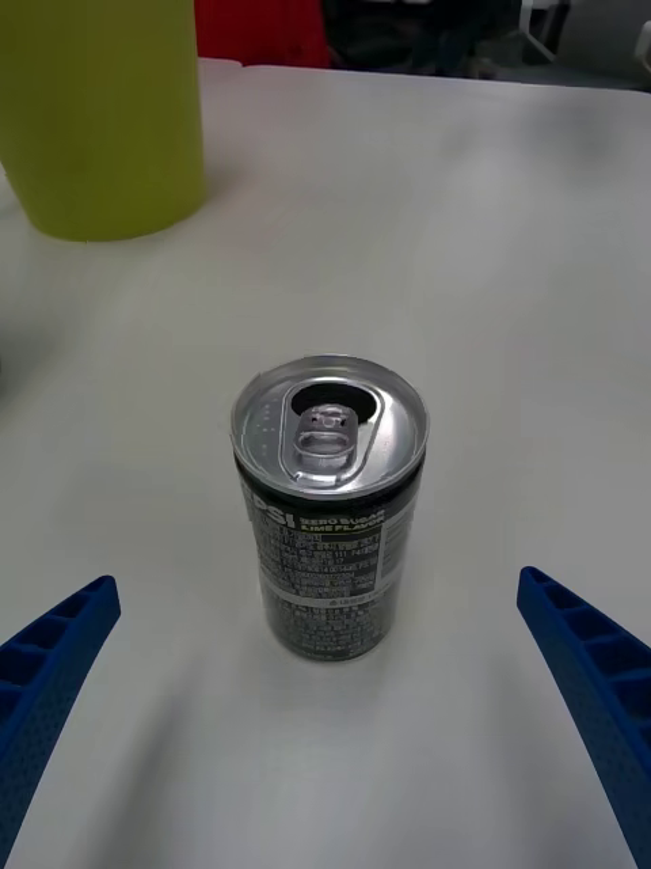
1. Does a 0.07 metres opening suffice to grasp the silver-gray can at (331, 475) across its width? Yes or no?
Yes.
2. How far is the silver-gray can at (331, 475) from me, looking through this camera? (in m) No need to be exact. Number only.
0.13
